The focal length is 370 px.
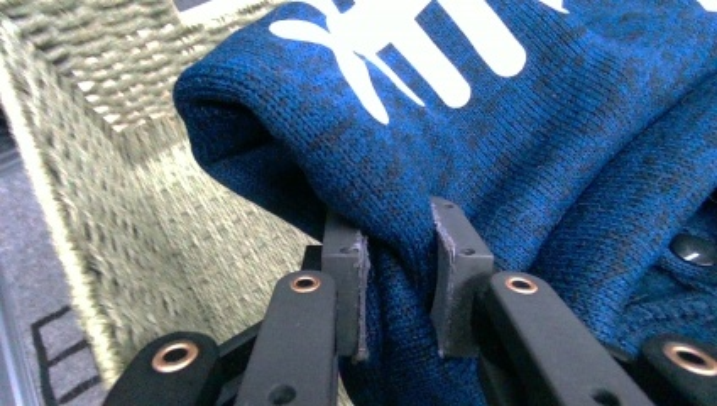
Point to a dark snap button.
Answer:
[694, 247]

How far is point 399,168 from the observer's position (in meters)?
0.091

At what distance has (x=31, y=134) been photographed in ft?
0.497

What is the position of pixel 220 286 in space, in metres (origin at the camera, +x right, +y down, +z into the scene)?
(-0.088, 0.054, 0.235)

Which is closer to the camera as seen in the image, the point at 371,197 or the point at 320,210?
the point at 371,197

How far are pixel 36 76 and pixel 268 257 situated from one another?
160 millimetres

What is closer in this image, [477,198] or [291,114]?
[291,114]

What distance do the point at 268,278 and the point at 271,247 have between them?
2.1 centimetres

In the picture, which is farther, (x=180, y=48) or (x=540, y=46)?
(x=180, y=48)

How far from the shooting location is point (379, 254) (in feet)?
0.310

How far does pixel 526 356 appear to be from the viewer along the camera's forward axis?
5.5 cm

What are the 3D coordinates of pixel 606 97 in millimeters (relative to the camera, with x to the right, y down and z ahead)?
(96, -41, 140)

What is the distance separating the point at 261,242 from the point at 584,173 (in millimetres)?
194

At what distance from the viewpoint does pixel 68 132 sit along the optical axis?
19.1 centimetres

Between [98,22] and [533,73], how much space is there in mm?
245

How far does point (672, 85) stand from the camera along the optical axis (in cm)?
14.2

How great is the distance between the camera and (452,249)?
0.264 ft

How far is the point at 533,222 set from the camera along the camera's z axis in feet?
0.378
